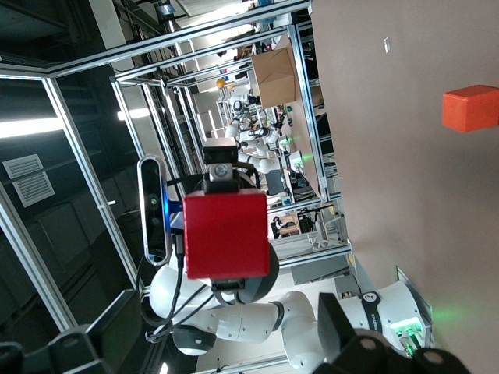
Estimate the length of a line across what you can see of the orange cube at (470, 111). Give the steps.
Actual size ≈ 6.5 cm
Opposite edges: (470, 86), (470, 131)
Apparent size = 131 − 86 = 45 px
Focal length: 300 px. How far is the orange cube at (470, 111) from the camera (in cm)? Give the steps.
Distance = focal length × actual size / apparent size = 300 × 6.5 / 45 = 43.3 cm
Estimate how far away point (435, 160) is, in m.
0.59
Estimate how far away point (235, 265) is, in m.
0.24
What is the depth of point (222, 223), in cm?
23.5
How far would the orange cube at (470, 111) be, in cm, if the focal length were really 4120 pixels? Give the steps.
Distance = focal length × actual size / apparent size = 4120 × 6.5 / 45 = 595.1 cm
